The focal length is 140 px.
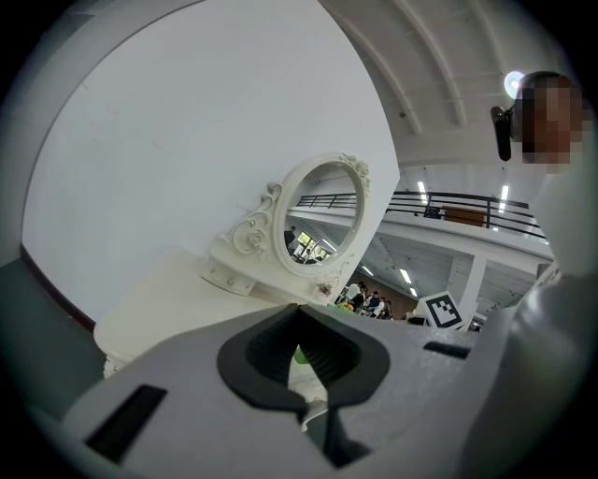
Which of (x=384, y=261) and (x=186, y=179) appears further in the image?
(x=384, y=261)

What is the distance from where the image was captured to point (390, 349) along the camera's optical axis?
49 mm

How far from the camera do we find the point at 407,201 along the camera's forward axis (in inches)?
127.03

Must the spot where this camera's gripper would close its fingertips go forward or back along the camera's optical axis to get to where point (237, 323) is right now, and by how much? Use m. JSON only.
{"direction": "back", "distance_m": 0.033}

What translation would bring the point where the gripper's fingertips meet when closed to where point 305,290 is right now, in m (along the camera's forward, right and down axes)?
(0.606, 0.027, 0.219)

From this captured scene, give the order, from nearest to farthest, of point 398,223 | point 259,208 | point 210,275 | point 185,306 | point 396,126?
point 185,306 < point 210,275 < point 259,208 < point 398,223 < point 396,126

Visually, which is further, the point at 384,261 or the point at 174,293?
the point at 384,261

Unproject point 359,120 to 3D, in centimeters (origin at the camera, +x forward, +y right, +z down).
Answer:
(71.1, 39.4, -77.1)

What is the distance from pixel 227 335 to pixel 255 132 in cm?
64.1

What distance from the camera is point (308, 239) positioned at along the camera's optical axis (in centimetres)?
73.4

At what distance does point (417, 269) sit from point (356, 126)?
5.066 meters

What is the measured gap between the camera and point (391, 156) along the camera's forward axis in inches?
37.59

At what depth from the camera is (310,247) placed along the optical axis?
0.748m

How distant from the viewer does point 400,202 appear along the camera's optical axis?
3.390 m

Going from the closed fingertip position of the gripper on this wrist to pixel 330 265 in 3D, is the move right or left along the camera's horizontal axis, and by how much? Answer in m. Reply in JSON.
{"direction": "right", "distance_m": 0.170}

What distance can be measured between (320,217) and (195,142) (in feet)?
2.161

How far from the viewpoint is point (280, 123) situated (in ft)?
1.659

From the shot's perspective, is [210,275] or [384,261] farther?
[384,261]

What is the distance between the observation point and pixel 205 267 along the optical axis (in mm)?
368

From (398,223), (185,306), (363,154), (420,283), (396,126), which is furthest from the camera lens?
(420,283)

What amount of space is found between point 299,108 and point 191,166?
1.768ft

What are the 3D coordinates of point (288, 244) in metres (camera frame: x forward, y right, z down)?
(0.627, -0.046, 0.026)

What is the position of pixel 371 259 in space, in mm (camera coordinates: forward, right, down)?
(5230, 2913, 831)

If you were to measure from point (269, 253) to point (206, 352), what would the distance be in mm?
539

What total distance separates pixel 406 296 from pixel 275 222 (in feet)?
24.437

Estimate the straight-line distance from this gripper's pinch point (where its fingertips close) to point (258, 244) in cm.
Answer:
45.4

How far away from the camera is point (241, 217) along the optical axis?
0.529 metres
